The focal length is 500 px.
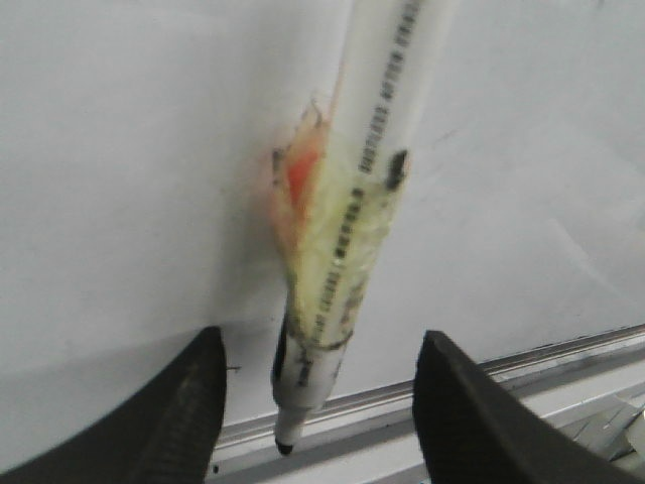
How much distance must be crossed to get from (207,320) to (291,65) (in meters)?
0.063

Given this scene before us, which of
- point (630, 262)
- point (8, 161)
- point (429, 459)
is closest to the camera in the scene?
point (8, 161)

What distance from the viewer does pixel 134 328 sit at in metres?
0.112

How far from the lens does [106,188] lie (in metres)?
0.091

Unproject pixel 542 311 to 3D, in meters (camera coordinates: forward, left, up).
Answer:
(0.200, -0.088, -0.036)

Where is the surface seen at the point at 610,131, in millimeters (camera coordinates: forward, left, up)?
(150, -86, 27)

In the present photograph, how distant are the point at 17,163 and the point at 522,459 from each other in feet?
0.290

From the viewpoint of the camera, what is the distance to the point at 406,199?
0.417 ft

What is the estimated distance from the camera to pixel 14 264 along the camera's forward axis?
9.2 cm

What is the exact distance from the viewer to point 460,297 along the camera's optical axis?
0.166 meters

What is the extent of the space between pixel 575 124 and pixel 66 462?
141 millimetres

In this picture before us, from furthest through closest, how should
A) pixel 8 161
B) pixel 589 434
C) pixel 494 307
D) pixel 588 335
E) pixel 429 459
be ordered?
pixel 589 434 > pixel 588 335 > pixel 494 307 > pixel 429 459 > pixel 8 161

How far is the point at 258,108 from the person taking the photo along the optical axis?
9.4 cm

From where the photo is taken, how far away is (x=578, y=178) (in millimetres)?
157

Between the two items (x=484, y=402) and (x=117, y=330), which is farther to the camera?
(x=117, y=330)

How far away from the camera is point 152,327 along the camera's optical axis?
0.114 meters

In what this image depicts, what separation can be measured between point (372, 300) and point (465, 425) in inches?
2.50

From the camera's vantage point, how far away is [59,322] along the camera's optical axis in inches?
4.05

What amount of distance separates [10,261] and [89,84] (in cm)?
3.7

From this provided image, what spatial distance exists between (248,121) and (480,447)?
0.068m

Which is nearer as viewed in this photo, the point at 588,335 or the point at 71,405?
the point at 71,405

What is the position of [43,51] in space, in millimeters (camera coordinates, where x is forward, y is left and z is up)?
(75, 42, 25)
